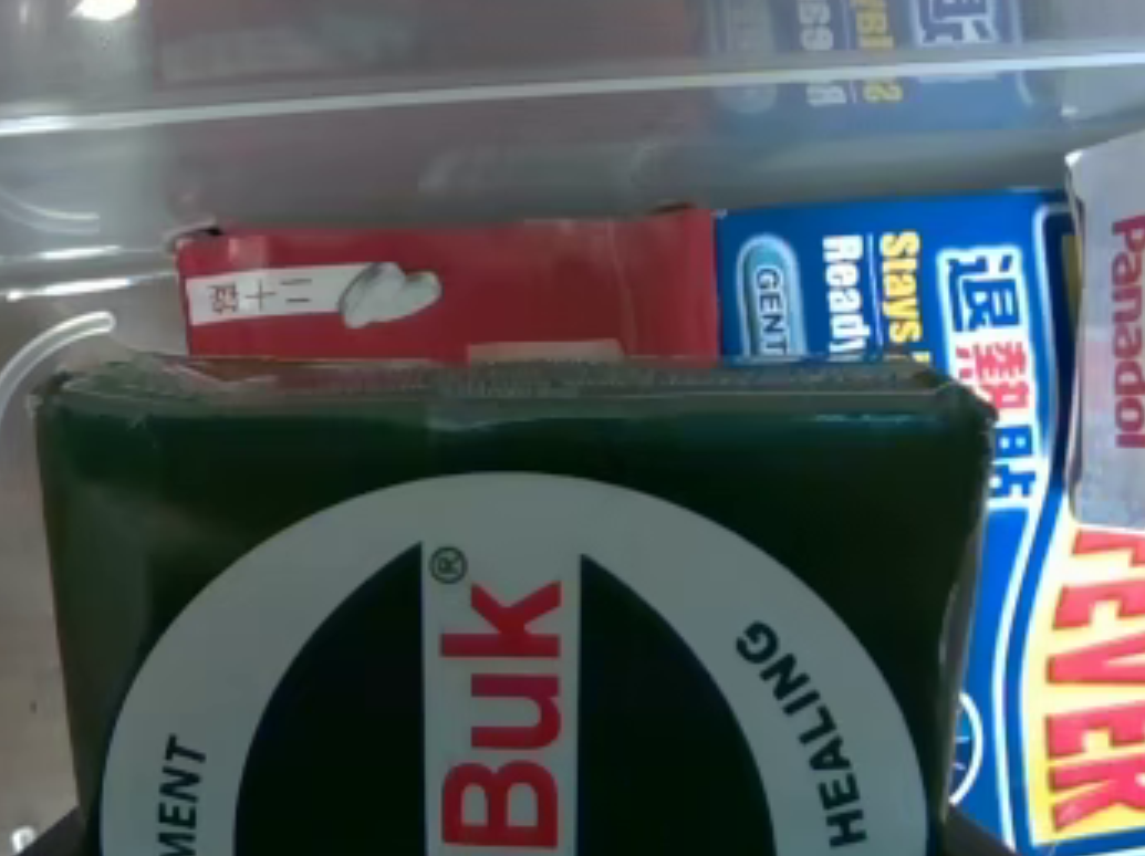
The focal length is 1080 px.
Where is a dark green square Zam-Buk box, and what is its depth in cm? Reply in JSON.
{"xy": [512, 622], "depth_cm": 6.8}
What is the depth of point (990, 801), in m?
0.153
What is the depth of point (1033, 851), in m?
0.154
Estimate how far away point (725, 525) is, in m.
0.067
